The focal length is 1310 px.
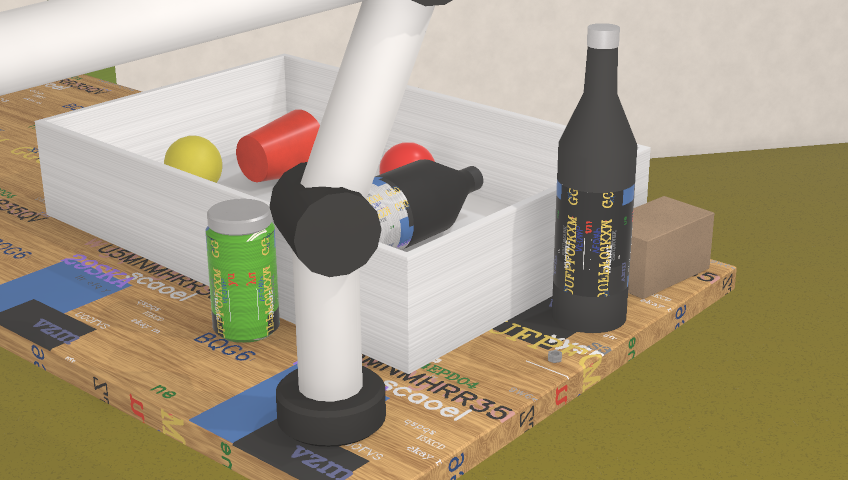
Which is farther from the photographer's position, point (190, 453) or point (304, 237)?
point (190, 453)

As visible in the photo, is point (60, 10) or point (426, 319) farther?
point (426, 319)

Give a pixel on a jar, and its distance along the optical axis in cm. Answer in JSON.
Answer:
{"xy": [242, 270], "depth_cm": 124.9}

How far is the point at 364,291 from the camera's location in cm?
123.4

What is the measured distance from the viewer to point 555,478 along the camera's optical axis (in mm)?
2532

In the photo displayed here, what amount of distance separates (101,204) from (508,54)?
2.595 meters

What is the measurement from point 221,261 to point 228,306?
47 millimetres

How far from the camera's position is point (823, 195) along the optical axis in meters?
3.901

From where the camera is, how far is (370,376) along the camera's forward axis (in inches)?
45.36

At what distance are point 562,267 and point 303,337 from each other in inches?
12.31

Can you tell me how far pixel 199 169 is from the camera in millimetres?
1606

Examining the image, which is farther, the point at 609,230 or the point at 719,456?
the point at 719,456

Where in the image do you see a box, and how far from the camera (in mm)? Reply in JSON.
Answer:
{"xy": [668, 245], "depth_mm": 1373}

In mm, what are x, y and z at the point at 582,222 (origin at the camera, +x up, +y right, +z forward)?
(17, 153, 1258)

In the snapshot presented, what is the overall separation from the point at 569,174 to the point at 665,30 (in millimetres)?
2921

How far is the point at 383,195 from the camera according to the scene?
141.9cm

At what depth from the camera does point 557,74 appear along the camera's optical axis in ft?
13.207

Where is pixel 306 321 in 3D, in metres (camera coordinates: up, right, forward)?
(-0.068, -0.098, 1.089)

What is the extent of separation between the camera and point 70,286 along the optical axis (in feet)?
4.615
